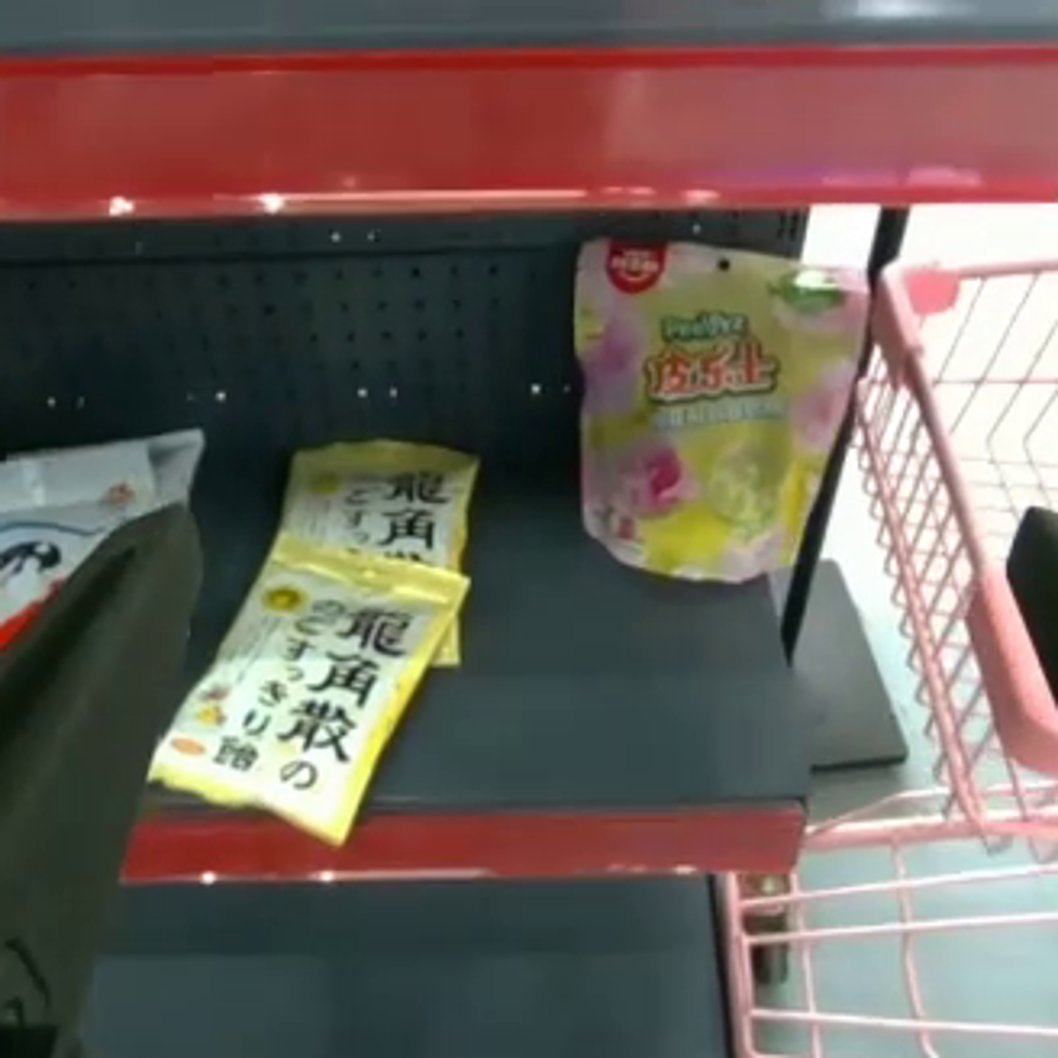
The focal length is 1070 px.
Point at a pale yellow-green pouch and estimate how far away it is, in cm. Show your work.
Pixel: (711, 404)
Edges: (680, 578), (727, 249)
Span in the image = √((727 - 680)² + (578 - 249)²) = 332 px
Physical span ≈ 20.2 cm
Distance = focal length × physical span / span in the image = 1070 × 20.2 / 332 = 65.1 cm
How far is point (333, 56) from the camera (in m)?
0.271
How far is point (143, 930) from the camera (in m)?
0.942
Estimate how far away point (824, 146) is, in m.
0.284
